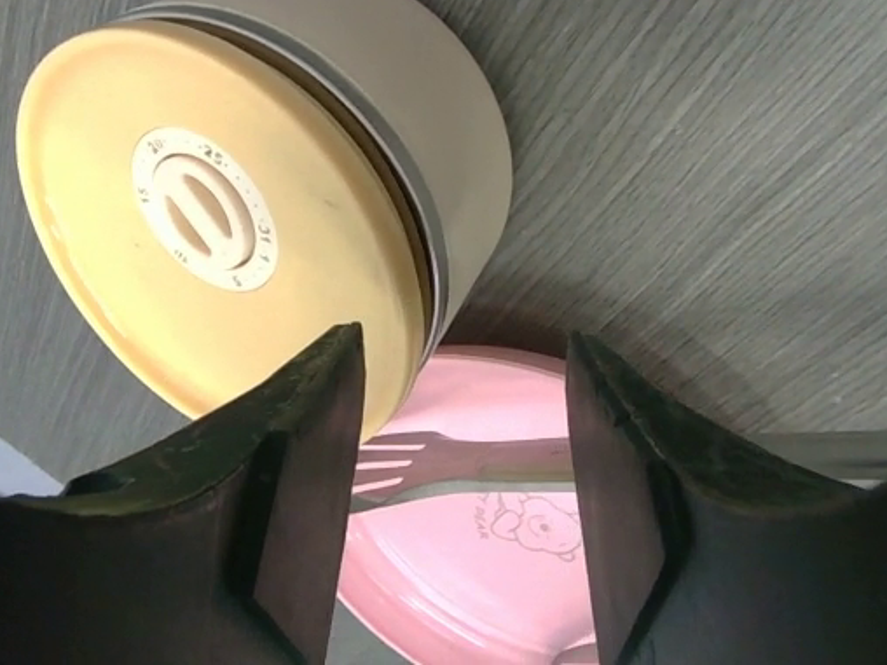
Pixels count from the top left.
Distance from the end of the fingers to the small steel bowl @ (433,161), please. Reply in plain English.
From the end effector fingertips to the small steel bowl @ (433,161) it is 1.6 inches.
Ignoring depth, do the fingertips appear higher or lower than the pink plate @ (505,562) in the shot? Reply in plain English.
The fingertips are higher in the shot.
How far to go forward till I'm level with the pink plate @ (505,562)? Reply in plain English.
Measured along the approach axis, the fingertips are short of the pink plate @ (505,562) by 0.8 inches.
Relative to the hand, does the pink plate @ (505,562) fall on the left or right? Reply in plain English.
With respect to the fingers, the pink plate @ (505,562) is located on the right.
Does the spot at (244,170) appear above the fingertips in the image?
Yes.
